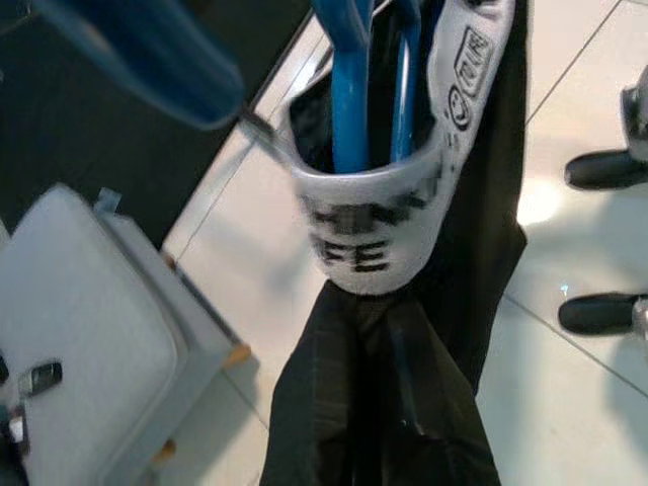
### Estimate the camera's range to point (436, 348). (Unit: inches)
Point (436, 348) sits about 2.6 inches away.

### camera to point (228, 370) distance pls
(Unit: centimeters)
Maybe 93.0 centimeters.

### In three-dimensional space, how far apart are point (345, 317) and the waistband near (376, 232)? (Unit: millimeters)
It comes to 17 millimeters.

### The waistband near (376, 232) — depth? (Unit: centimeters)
Its depth is about 7.0 centimeters.

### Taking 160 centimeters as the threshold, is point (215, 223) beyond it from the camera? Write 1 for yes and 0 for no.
0

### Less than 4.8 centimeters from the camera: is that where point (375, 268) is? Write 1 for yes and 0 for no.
0

